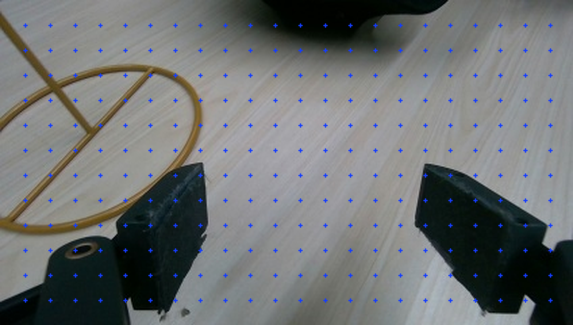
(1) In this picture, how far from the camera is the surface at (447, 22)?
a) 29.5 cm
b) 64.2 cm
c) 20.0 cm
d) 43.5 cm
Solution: a) 29.5 cm
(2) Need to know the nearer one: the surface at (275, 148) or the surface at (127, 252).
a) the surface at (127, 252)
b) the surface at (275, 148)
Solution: a) the surface at (127, 252)
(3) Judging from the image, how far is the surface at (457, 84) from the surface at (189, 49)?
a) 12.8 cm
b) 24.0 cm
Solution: b) 24.0 cm
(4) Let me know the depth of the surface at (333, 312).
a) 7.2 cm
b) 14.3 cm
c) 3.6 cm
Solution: b) 14.3 cm
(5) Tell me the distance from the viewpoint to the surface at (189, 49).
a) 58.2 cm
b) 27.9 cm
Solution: b) 27.9 cm
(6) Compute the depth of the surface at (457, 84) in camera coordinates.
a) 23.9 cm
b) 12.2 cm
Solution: a) 23.9 cm
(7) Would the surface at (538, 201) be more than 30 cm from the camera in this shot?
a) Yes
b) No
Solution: b) No
